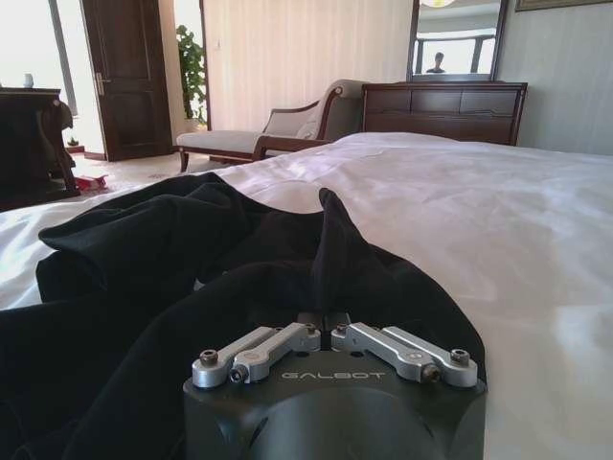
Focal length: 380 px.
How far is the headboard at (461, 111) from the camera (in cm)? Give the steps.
Physical size ~ 112.1 cm
Edge pixels: (364, 107), (520, 114)
Apparent size = sqrt((520 - 364)**2 + (114 - 107)**2) = 156 px
Depth = focal length * physical size / apparent size = 380 * 112.1 / 156 = 273.1 cm
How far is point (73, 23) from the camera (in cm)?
393.4
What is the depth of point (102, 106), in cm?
419.4
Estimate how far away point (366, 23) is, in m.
3.312
